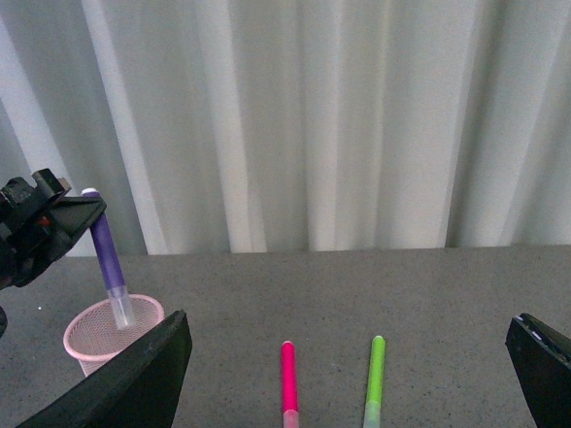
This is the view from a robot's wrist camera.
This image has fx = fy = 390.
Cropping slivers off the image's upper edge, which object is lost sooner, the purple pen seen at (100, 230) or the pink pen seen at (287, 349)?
the purple pen
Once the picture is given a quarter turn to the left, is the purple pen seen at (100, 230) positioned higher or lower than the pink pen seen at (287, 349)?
lower
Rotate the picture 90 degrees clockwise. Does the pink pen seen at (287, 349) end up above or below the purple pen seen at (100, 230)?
below
